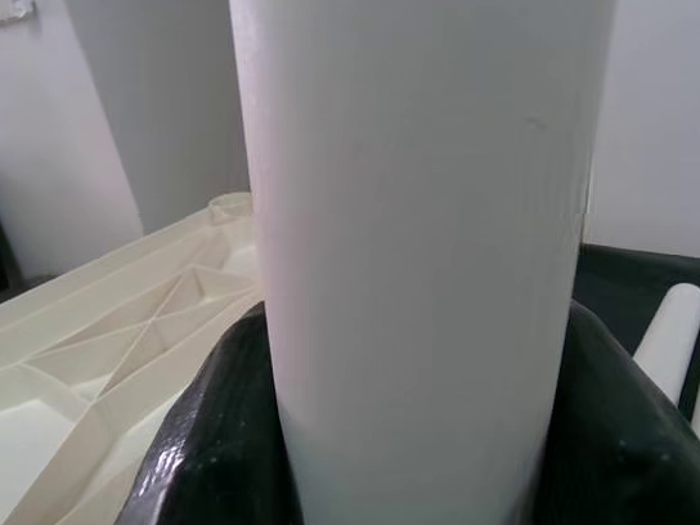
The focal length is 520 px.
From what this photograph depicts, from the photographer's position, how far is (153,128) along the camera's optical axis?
80.2cm

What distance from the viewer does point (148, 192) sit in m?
0.814

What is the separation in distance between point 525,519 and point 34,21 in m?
0.956

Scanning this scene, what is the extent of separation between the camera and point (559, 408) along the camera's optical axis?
0.202 feet

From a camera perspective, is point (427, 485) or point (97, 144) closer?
point (427, 485)

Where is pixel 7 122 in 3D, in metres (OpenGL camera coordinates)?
(-0.561, 0.228, -0.853)

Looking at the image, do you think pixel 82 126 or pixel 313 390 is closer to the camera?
pixel 313 390

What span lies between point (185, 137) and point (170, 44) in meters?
0.138

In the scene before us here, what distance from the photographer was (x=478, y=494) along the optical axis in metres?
0.060

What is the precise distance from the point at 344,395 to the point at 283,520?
0.021 m

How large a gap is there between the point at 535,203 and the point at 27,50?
3.142 feet

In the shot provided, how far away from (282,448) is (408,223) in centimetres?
3.3

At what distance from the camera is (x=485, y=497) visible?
0.199 feet

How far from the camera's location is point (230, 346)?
6.7 cm

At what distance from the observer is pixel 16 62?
2.657 ft

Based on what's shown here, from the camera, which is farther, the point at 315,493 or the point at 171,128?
the point at 171,128

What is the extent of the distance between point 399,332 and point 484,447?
0.017 metres

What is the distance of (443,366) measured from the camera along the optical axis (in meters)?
0.055

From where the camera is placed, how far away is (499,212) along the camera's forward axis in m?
0.053

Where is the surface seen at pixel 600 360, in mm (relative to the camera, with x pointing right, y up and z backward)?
(30, -12, -62)

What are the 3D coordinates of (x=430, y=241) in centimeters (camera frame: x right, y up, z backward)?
(0.8, 0.2, -5.3)
